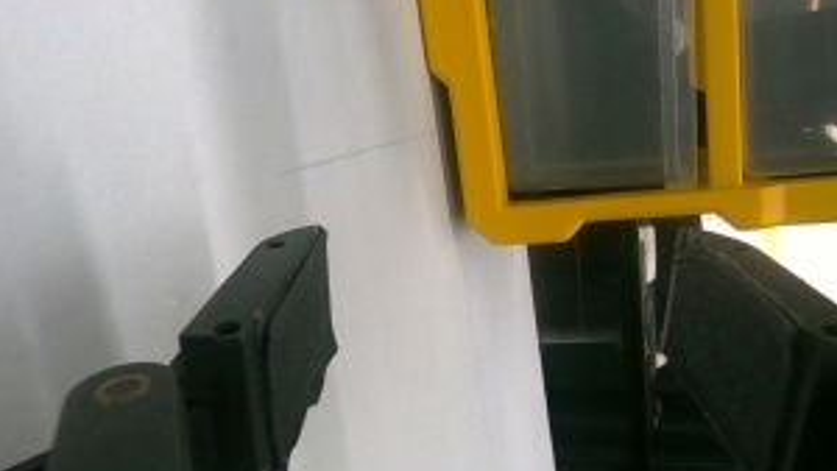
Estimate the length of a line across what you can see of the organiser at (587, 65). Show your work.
True span ≈ 7.7 cm
Edge pixels: (496, 60), (691, 57)
Span in pixels = √((691 - 496)² + (60 - 57)²) = 195 px
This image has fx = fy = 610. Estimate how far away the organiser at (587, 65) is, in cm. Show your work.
Distance from the camera = focal length × true span / span in pixels = 610 × 7.7 / 195 = 24.1 cm
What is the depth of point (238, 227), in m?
0.134
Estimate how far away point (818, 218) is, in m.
0.225
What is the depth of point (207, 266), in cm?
12.4
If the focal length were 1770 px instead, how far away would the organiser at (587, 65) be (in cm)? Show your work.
Distance from the camera = focal length × true span / span in pixels = 1770 × 7.7 / 195 = 69.9 cm
